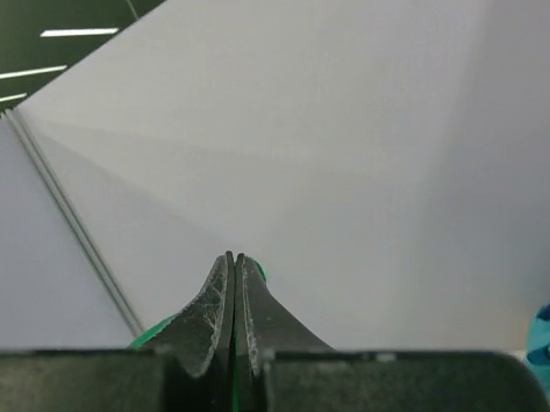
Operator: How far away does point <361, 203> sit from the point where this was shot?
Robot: 923 mm.
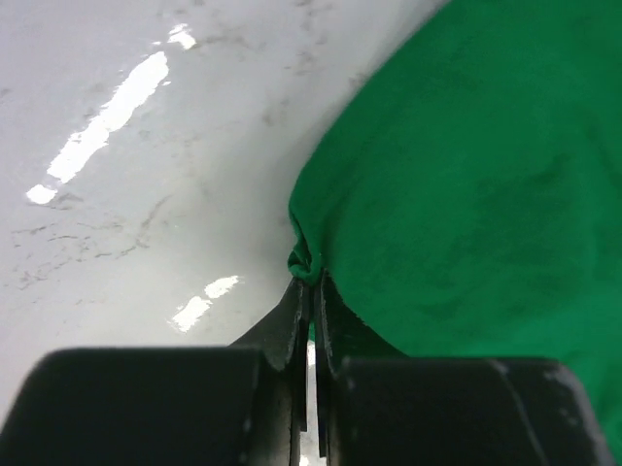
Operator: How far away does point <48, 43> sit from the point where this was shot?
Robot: 113 mm.
